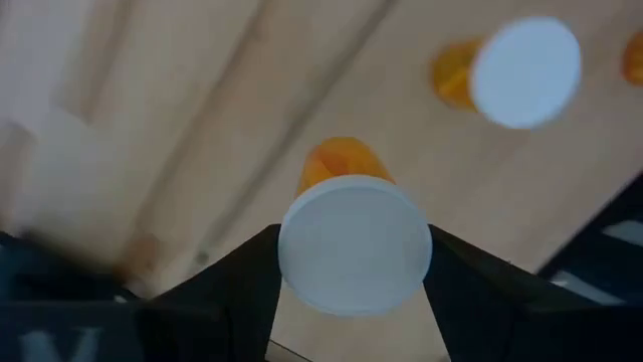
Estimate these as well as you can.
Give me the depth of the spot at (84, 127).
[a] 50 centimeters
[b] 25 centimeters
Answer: [b] 25 centimeters
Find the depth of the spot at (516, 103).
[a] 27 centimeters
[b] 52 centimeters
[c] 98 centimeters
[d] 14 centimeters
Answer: [d] 14 centimeters
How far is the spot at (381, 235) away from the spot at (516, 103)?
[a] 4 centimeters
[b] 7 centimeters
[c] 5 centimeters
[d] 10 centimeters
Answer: [d] 10 centimeters
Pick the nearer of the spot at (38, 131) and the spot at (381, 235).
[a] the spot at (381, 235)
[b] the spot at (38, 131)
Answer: [a] the spot at (381, 235)
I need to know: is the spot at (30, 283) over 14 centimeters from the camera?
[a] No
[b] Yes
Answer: [b] Yes
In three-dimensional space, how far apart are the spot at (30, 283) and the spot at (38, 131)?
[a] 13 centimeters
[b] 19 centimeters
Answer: [a] 13 centimeters
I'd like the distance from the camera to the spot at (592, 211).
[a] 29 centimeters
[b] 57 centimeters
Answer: [a] 29 centimeters
